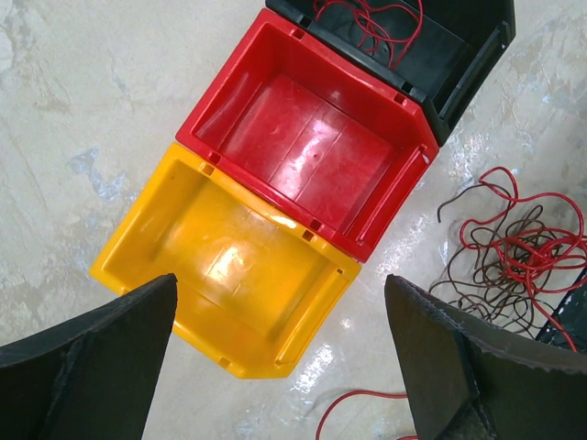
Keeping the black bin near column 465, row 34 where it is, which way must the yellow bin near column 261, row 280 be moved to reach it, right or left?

right

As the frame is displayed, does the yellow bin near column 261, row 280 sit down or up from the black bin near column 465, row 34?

down

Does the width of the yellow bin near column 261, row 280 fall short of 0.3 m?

yes

